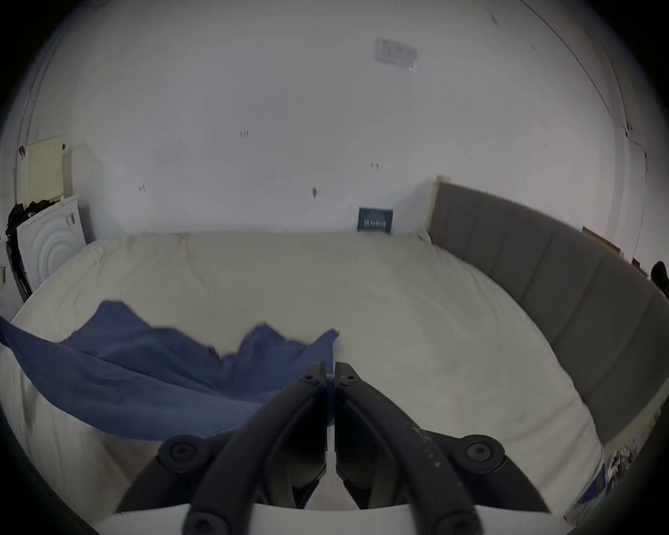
Looking at this photo, what's the depth of the spot at (390,312)? -> approximately 454 mm
At what distance from the camera does the spot at (184,125) appear? -> approximately 690 mm
From the viewpoint of this shot, is the spot at (319,184) under 400 mm away? Reply YES or NO. -> NO
Estimate the distance from the camera to the spot at (282,437). -> approximately 50 mm
Out of the spot at (403,260) and the spot at (315,230), which is closer in? -> the spot at (403,260)
